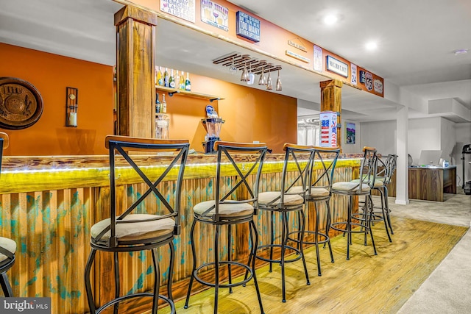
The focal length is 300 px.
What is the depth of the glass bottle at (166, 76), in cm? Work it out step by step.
Edge pixels: (166, 68), (166, 87)
True size ≈ 27.6 cm
Size in pixels = 87 - 68 = 19 px
Distance = focal length * true size / size in pixels = 300 * 27.6 / 19 = 435.8 cm
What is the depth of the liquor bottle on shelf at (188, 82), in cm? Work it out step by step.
Edge pixels: (187, 72), (187, 91)
True size ≈ 29.6 cm
Size in pixels = 91 - 72 = 19 px
Distance = focal length * true size / size in pixels = 300 * 29.6 / 19 = 467.4 cm
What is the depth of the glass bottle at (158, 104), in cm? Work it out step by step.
Edge pixels: (158, 92), (158, 113)
True size ≈ 29.2 cm
Size in pixels = 113 - 92 = 21 px
Distance = focal length * true size / size in pixels = 300 * 29.2 / 21 = 417.1 cm
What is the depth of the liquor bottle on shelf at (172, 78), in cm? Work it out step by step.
Edge pixels: (172, 69), (172, 87)
True size ≈ 28.3 cm
Size in pixels = 87 - 69 = 18 px
Distance = focal length * true size / size in pixels = 300 * 28.3 / 18 = 471.7 cm
